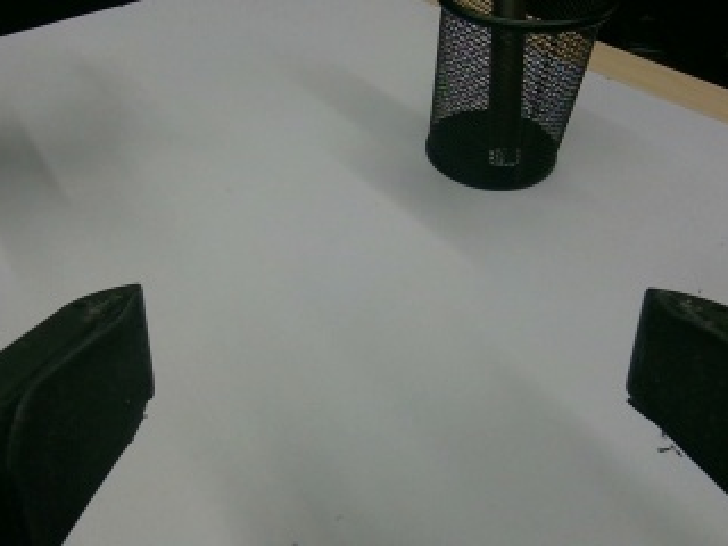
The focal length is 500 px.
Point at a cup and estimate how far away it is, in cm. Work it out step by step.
Position in the image: (513, 89)
Opposite edges: (436, 84), (577, 97)
Span in the image = √((577 - 436)² + (97 - 84)²) = 142 px
Real span ≈ 7.7 cm
Distance from the camera = focal length · real span / span in the image = 500 · 7.7 / 142 = 27.1 cm
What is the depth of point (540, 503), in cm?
18.0
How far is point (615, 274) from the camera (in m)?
0.25
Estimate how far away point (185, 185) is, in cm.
31.0
